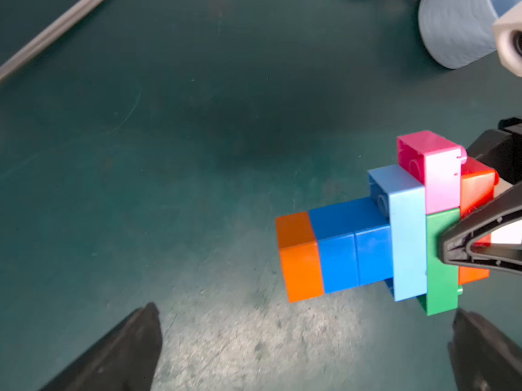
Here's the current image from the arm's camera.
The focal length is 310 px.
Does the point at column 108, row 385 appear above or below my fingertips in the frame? below
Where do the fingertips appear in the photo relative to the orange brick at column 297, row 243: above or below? below
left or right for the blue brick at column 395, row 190 right
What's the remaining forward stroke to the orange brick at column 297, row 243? 6.2 cm
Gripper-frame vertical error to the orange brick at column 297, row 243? down by 2.2 cm
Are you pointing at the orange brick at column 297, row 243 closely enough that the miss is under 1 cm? no
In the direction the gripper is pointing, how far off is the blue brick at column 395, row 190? 7.8 cm
